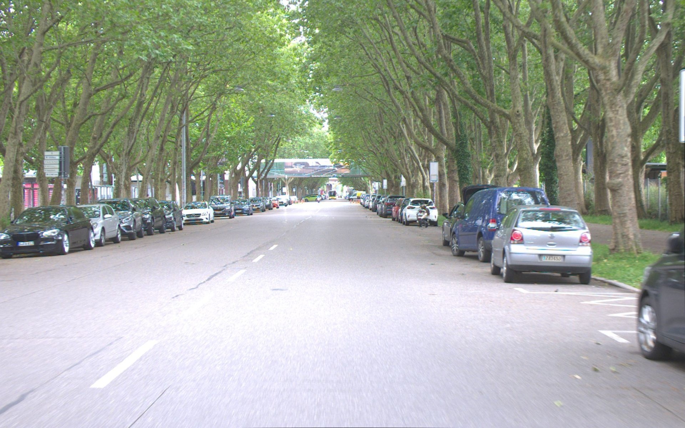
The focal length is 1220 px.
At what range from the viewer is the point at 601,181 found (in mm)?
74196

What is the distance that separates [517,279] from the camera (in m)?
22.7

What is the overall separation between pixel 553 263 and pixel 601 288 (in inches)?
39.6

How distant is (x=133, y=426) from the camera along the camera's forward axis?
8098 millimetres

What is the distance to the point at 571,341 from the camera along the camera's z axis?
13.4 metres

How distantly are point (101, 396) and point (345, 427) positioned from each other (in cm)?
217

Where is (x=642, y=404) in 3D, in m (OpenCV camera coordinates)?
(2.27, 1.46, 9.17)

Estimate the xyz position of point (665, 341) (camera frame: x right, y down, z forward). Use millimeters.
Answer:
(3092, 1243, 11613)

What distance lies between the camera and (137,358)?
1145 cm

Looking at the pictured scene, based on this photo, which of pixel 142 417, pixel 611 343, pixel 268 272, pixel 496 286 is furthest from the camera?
pixel 268 272

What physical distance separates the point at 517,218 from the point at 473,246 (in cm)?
757

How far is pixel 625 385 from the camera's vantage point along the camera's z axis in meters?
10.3

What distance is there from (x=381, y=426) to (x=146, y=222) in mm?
38770

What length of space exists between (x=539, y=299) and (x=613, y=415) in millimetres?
10516

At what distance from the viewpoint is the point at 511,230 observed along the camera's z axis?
24.9 m

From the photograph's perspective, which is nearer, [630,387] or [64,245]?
[630,387]

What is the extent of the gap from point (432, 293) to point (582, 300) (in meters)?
2.45

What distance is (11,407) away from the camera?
8750 millimetres

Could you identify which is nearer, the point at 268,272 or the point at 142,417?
the point at 142,417

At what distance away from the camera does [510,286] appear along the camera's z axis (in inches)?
867

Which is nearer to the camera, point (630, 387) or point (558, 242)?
point (630, 387)

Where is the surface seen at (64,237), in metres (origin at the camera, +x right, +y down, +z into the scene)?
(-7.82, 0.77, 34.58)

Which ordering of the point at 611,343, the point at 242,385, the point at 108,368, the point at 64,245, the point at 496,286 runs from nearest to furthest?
the point at 242,385 < the point at 108,368 < the point at 611,343 < the point at 496,286 < the point at 64,245
